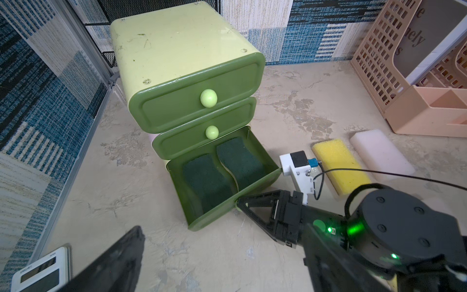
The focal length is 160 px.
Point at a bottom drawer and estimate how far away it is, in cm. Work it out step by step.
Position in the image: (227, 169)
Edges: (179, 198), (264, 148)
Span in the image = sqrt((264 - 179)**2 + (198 - 148)**2) = 99 px
Physical span ~ 20.0 cm
Depth = focal length * physical span / span in the image = 160 * 20.0 / 99 = 32.3 cm
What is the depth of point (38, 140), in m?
0.362
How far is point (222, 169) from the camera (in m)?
0.359
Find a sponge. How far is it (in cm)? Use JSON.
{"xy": [331, 151], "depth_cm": 37.9}
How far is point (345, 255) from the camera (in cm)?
7.2
